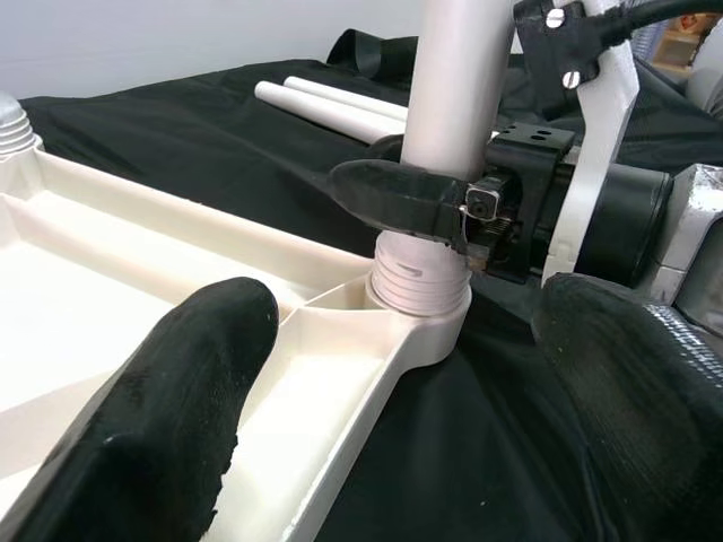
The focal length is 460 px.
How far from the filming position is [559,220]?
0.154 meters

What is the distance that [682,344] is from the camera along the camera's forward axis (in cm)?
6.5

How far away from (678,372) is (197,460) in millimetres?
68

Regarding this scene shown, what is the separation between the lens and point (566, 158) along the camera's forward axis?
162 millimetres

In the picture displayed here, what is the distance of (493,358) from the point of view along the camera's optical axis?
273 mm

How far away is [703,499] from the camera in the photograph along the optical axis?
0.057 meters

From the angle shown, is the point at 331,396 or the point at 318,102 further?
the point at 318,102

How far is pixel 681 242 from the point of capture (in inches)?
5.40

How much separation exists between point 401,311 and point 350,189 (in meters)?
0.068

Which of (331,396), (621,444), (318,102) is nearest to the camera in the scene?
(621,444)

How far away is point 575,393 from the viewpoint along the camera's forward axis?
84mm

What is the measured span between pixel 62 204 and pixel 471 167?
0.263 metres

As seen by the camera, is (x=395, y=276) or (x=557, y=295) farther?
(x=395, y=276)

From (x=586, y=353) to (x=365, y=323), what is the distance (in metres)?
0.149

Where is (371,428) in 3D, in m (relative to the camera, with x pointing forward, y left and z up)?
(0.212, -0.001, -0.073)

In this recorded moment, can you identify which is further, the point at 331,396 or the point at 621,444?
the point at 331,396

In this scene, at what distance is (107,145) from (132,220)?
0.461 feet

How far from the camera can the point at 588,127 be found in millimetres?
144

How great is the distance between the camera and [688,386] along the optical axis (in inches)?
2.38

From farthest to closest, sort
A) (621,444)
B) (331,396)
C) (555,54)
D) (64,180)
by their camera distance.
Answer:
(64,180) → (331,396) → (555,54) → (621,444)

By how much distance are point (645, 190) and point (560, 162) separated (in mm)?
28

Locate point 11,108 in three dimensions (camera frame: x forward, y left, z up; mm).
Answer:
(263, 208, 95)

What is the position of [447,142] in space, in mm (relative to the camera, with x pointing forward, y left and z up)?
(182, -31, 51)
